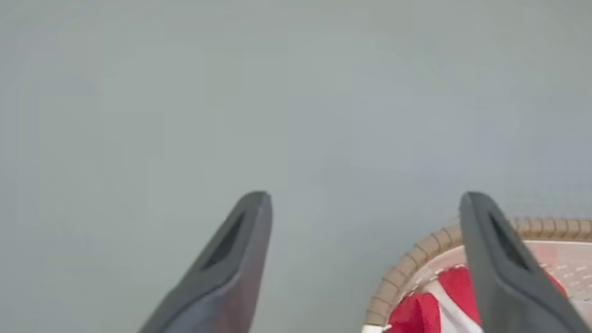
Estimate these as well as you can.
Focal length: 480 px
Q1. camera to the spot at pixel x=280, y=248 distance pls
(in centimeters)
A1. It's 36.3 centimeters away.

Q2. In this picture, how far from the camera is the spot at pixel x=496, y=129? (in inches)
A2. It's about 15.7 inches away.

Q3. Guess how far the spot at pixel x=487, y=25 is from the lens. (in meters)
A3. Estimated at 0.443 meters.

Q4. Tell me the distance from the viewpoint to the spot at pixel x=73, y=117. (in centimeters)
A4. Somewhere near 41.3 centimeters.

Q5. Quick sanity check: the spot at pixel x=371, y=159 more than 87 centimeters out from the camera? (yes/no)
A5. no

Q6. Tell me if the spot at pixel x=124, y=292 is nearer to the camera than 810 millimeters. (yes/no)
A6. yes

